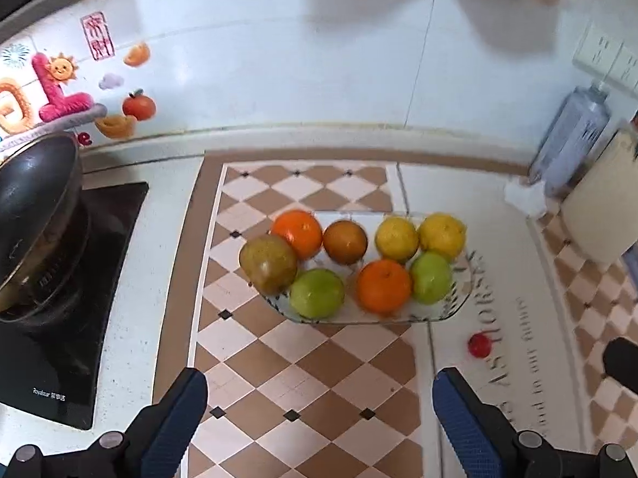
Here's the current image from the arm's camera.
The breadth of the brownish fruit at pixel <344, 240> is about 2.0 inches.
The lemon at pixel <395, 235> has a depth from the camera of 15.4 inches.
